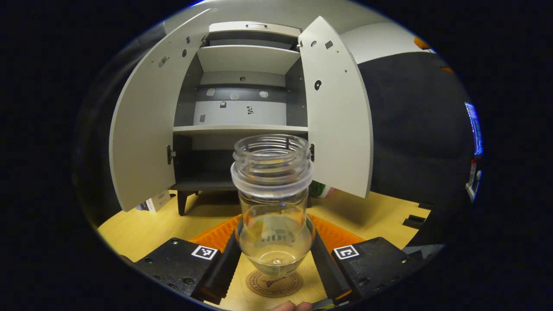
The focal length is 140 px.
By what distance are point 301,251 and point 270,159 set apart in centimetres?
8.9

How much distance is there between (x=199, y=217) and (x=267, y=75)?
33.00 inches

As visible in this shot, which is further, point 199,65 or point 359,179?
point 199,65

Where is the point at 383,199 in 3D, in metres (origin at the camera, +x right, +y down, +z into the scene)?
(0.456, 0.200, 0.432)

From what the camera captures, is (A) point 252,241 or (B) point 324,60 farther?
(B) point 324,60

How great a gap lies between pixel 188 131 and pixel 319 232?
0.446 meters

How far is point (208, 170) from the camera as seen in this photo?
58.7cm

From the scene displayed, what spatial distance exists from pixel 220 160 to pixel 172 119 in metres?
0.331

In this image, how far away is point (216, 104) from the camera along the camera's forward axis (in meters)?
0.597

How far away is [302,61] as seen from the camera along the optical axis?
0.438m

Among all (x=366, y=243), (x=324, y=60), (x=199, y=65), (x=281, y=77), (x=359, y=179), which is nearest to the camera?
(x=366, y=243)

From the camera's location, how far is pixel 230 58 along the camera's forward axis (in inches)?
18.81

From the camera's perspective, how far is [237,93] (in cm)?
62.3

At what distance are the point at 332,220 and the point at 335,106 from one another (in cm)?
37.3

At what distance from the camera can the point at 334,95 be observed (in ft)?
1.017

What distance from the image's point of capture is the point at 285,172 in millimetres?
80

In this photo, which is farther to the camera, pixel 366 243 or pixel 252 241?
pixel 252 241

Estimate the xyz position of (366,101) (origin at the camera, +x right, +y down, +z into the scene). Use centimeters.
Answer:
(18.7, -13.2, 21.9)

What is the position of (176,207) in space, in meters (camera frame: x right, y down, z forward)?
(-0.384, 0.215, 0.397)

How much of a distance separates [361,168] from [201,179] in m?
0.470

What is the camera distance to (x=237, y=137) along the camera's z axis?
61.4 centimetres

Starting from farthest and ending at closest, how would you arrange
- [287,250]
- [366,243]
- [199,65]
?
1. [199,65]
2. [287,250]
3. [366,243]

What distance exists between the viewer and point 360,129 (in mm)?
245
